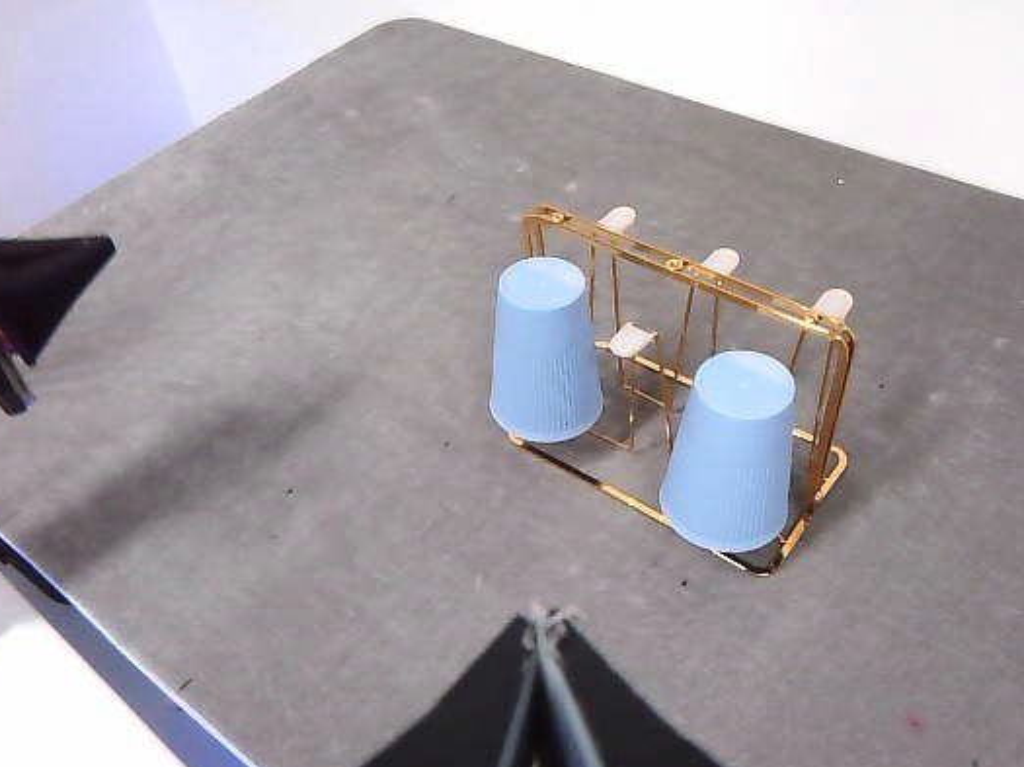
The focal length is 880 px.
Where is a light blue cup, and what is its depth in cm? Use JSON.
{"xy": [730, 469], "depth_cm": 49.5}
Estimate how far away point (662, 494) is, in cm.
56.6
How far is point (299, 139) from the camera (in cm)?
94.1
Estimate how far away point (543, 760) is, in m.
0.12
